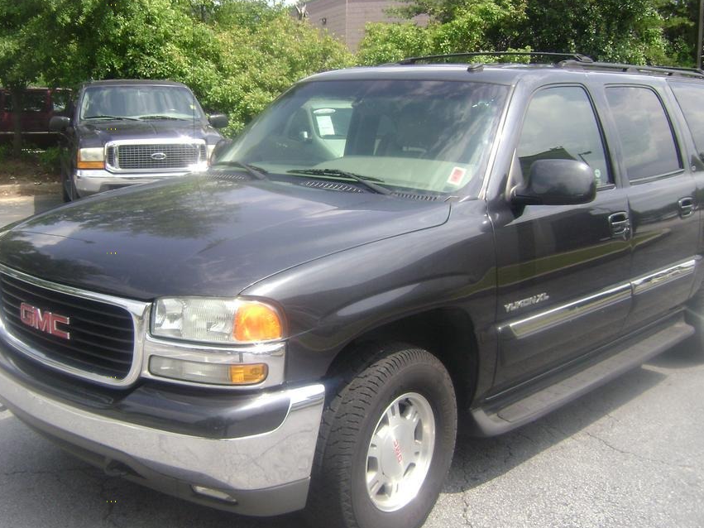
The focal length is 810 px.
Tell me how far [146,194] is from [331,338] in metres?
1.49

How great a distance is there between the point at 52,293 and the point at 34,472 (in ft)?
3.79

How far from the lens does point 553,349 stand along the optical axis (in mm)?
3919

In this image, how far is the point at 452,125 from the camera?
12.7 ft

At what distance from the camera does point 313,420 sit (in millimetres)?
2738

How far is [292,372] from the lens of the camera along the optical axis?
271 cm

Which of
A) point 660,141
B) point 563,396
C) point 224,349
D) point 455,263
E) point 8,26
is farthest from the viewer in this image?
point 8,26

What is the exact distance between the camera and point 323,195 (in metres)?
3.63

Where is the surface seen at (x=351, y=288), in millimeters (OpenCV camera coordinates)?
(-3, 86, 2878)

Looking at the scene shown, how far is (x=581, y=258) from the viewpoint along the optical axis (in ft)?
13.1

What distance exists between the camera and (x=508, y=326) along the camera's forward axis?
11.8 feet

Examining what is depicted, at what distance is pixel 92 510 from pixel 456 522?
1.55 metres

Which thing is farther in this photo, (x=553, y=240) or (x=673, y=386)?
(x=673, y=386)

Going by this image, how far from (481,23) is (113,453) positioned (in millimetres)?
18018

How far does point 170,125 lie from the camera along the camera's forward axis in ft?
37.0

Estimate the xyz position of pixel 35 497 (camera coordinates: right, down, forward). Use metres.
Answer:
(-1.36, 1.01, 3.51)

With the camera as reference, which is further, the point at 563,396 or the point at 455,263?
the point at 563,396

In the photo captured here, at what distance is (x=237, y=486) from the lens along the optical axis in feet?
8.68

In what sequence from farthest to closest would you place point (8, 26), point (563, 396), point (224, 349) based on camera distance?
1. point (8, 26)
2. point (563, 396)
3. point (224, 349)

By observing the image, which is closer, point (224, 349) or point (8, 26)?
point (224, 349)

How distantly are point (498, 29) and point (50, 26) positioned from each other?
1134 cm

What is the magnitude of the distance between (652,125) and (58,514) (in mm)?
3795

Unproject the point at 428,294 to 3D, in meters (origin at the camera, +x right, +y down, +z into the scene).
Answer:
(0.30, 0.12, 3.16)
